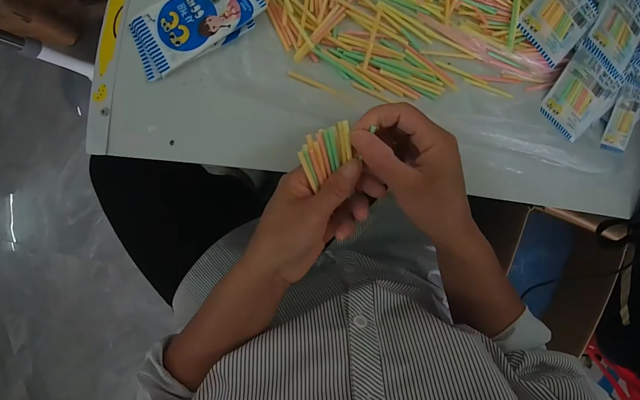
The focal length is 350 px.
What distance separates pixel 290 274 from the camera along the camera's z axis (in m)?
0.252

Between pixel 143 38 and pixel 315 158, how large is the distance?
0.191 metres

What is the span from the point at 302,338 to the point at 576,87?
38.4 centimetres

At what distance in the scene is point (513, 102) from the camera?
1.007ft

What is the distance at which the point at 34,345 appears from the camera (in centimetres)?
95.1

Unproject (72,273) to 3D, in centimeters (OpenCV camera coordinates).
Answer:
(-82.0, 25.0, 92.7)

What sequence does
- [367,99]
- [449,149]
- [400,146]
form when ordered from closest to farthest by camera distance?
[449,149]
[400,146]
[367,99]

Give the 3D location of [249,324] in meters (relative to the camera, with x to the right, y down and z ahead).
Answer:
(-0.054, 0.099, 0.259)

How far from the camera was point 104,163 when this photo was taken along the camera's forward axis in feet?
1.396

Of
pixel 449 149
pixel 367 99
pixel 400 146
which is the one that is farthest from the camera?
pixel 367 99

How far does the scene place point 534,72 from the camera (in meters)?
0.303

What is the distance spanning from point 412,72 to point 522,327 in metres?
0.260

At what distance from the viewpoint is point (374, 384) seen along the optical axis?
22.9cm

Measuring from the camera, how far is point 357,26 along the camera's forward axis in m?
0.279

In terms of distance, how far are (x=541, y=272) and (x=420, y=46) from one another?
645 mm

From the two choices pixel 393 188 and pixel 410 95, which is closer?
pixel 393 188

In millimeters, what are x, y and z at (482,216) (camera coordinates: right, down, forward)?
(214, 21, 422)

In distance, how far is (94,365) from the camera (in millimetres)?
1008

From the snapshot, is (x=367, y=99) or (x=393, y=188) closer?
(x=393, y=188)

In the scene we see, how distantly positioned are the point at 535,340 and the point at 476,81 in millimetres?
260

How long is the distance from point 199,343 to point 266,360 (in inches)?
2.42

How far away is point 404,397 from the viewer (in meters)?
0.218
